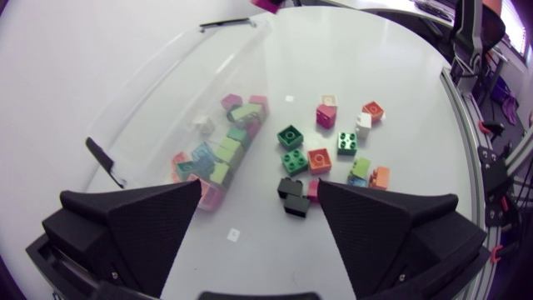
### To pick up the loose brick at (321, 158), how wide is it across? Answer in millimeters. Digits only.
34

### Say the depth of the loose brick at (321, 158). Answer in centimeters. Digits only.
27.3

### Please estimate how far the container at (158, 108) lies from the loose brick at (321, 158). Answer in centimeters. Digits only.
28.3

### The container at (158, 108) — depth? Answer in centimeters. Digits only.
29.7

